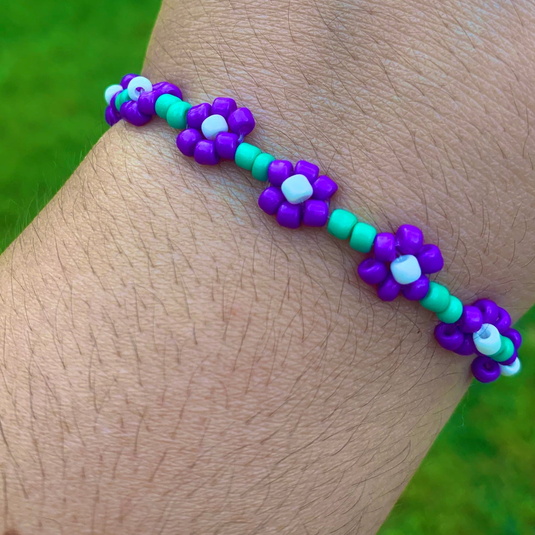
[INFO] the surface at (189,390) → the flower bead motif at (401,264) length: 0.03m
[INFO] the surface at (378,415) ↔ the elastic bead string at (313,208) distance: 0.03m
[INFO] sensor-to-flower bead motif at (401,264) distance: 0.11m
